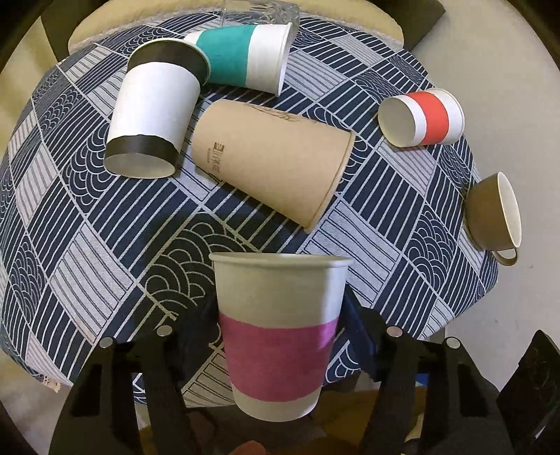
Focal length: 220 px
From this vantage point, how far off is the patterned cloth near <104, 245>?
The camera is 4.9 inches from the patterned cloth near <104, 245>.
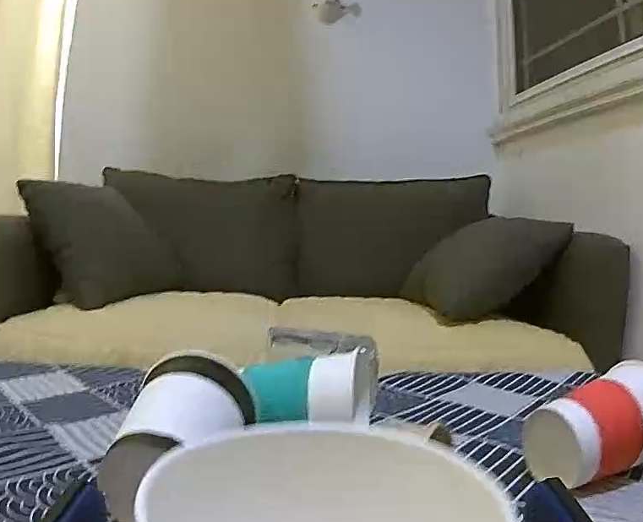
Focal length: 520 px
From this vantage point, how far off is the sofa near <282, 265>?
The camera is 54.1 inches from the sofa near <282, 265>.
